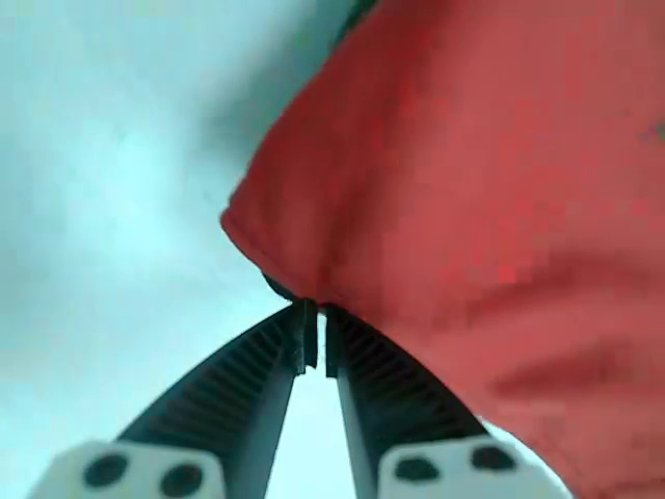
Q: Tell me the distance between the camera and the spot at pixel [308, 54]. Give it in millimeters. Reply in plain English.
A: It's 145 millimeters away.
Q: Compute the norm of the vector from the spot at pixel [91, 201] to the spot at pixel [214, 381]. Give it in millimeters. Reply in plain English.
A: It's about 97 millimeters.
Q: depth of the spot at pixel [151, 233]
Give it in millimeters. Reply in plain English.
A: 166 millimeters, roughly.
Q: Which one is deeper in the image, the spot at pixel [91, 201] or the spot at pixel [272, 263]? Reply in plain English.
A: The spot at pixel [91, 201], by depth.
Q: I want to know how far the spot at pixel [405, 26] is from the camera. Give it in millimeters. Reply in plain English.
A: Maybe 102 millimeters.
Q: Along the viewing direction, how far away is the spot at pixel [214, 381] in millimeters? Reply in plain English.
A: The camera is 98 millimeters from the spot at pixel [214, 381].
